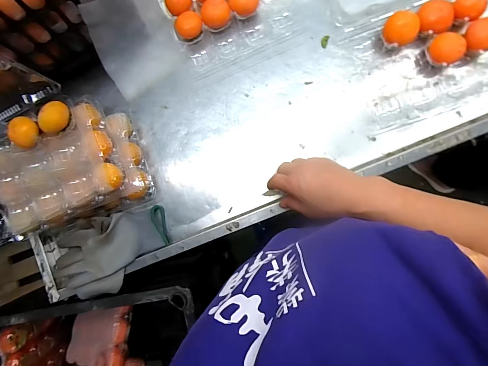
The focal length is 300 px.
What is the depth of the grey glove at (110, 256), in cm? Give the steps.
Opposite edges: (54, 265), (169, 241)
True size: about 20.6 cm
Size in pixels = sqrt((169 - 54)^2 + (265 - 241)^2) = 117 px
Depth = focal length * true size / size in pixels = 300 * 20.6 / 117 = 52.8 cm
